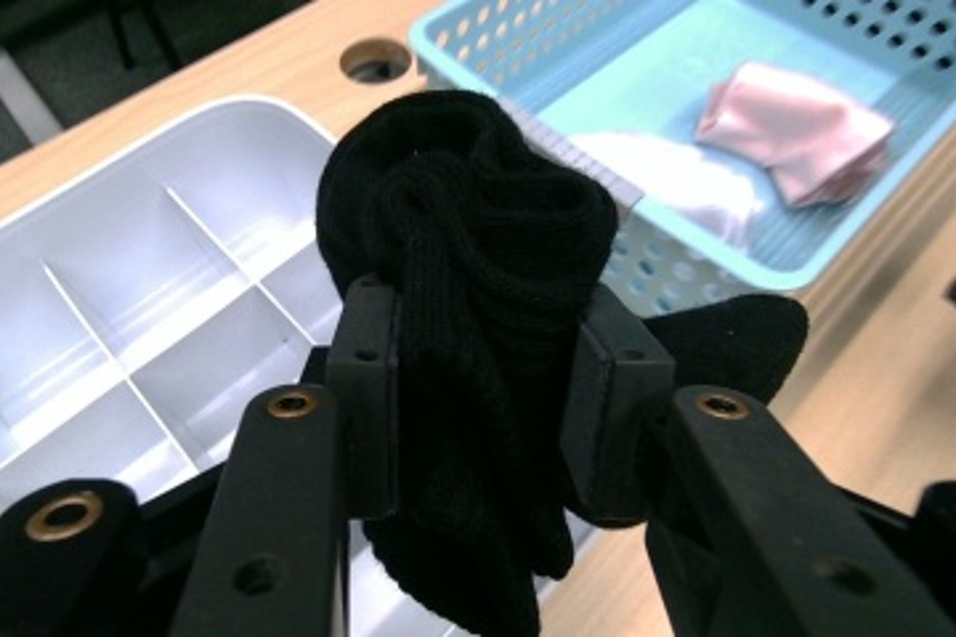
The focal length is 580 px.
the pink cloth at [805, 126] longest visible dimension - 9 cm
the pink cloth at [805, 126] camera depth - 30 cm
